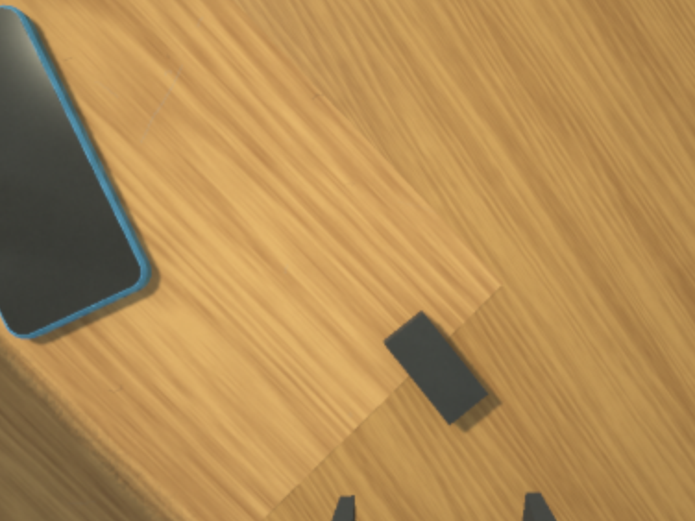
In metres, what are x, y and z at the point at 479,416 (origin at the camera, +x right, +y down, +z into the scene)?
(0.066, 0.077, 0.253)

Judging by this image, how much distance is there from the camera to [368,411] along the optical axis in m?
0.256

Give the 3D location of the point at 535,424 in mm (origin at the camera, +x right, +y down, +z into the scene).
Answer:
(94, 81, 251)

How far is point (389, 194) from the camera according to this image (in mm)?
257

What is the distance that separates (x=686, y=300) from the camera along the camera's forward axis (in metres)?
0.247

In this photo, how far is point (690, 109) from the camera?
9.76 inches

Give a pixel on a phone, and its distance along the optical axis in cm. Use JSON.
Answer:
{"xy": [17, 170], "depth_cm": 25.9}

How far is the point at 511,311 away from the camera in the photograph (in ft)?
0.829

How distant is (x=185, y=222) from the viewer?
263 millimetres

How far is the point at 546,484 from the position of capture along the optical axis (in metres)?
0.251

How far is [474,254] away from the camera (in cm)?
25.4

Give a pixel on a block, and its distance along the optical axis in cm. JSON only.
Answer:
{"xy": [435, 368], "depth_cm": 24.1}
